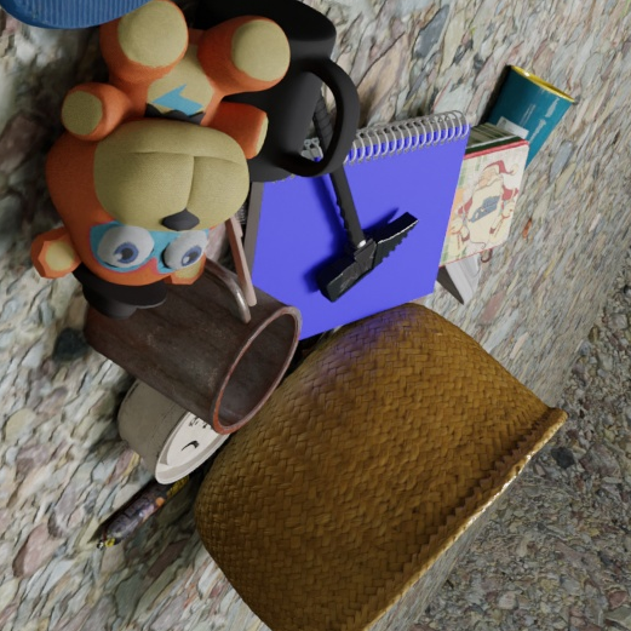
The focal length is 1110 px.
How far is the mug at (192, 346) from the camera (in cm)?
68.3
